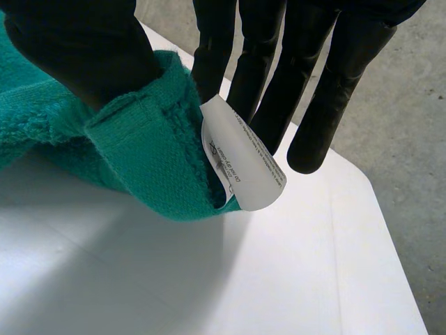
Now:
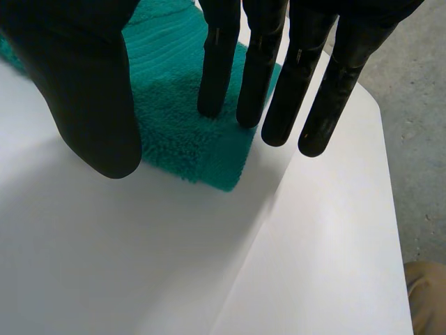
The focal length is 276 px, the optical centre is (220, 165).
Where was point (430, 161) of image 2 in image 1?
[422, 219]
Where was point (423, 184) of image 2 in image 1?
[420, 239]
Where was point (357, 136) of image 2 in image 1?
[369, 243]
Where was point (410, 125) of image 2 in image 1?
[398, 190]
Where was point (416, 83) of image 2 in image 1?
[397, 156]
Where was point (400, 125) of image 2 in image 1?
[389, 192]
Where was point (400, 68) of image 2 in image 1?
[381, 145]
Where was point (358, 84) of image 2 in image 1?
[346, 161]
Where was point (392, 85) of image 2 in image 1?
[376, 159]
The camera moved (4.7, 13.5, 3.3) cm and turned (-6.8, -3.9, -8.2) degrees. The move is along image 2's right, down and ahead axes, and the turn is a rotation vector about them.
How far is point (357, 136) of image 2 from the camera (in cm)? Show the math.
Match in image 1: (369, 243)
Lens distortion: small
With the camera's turn undone = (369, 243) rotated by (6.8, 3.9, 8.2) degrees = (378, 233)
Shift in y = 233 - 136 = 97 px
Pixels from centre = 233 - 165 = 68 px
Depth = (focal length · move down - pixels from centre · move ahead) / shift = (276 · 13.5 - 68 · 3.3) / 97 = (3726 - 224.4) / 97 = 3501.6 / 97 = 36.1 cm
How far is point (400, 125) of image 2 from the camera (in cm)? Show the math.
Match in image 1: (389, 192)
Lens distortion: small
With the camera's turn undone = (389, 192) rotated by (6.8, 3.9, 8.2) degrees = (411, 186)
Shift in y = 186 - 125 = 61 px
Pixels from centre = 186 - 165 = 21 px
Depth = (focal length · move down - pixels from centre · move ahead) / shift = (276 · 13.5 - 21 · 3.3) / 61 = (3726 - 69.3) / 61 = 3656.7 / 61 = 59.9 cm
